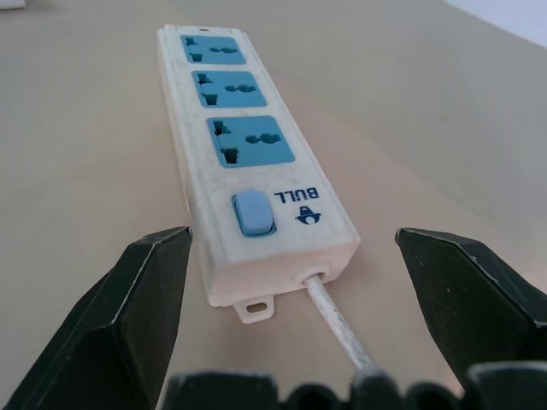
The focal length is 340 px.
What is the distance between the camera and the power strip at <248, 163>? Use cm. 13.1 cm.
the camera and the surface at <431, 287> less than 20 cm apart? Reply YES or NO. YES.
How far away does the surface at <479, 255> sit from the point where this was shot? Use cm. 7.1 cm.
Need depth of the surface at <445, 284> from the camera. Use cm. 7.8 cm.
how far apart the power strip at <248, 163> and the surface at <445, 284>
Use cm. 8.0 cm.
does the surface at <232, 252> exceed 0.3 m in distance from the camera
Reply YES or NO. NO.
